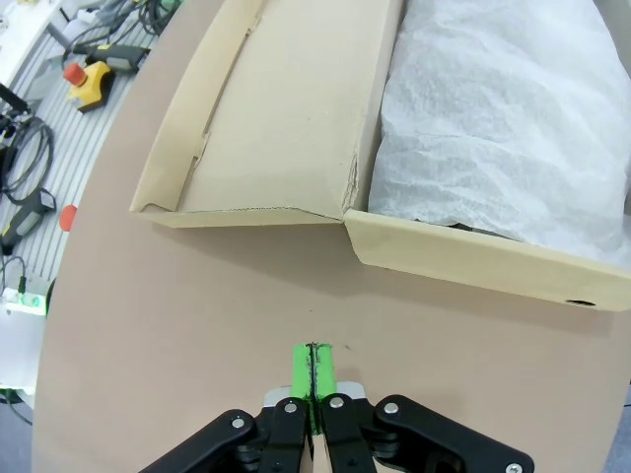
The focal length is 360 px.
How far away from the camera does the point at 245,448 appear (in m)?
0.09

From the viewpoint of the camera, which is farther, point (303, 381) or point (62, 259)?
point (62, 259)

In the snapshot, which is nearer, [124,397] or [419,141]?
[419,141]

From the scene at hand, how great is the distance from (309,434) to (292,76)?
0.33 metres

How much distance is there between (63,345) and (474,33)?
49.1cm

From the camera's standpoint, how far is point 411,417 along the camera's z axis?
3.64 inches

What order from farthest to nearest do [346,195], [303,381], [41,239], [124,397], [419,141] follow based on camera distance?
[41,239] → [124,397] → [419,141] → [346,195] → [303,381]

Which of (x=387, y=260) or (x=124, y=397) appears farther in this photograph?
(x=124, y=397)

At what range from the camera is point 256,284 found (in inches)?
11.51

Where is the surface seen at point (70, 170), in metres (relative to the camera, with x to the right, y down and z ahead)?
(-0.465, -0.139, 0.569)

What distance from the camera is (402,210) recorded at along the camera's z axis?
185 millimetres

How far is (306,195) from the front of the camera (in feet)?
0.59

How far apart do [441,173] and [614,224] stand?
125 mm

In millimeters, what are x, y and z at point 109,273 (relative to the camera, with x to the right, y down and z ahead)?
(-210, 31, 329)

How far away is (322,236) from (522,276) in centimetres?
15.7

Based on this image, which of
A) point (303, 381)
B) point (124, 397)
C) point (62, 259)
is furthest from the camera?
point (62, 259)

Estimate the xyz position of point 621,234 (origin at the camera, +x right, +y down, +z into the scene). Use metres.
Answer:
(0.199, -0.006, 0.172)

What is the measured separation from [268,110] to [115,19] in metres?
0.65

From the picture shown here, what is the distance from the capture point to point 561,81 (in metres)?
0.18

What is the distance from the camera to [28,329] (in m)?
0.43

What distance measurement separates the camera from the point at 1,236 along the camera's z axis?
544mm

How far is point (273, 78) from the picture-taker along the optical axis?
0.34 meters

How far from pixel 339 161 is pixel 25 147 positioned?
86.5cm
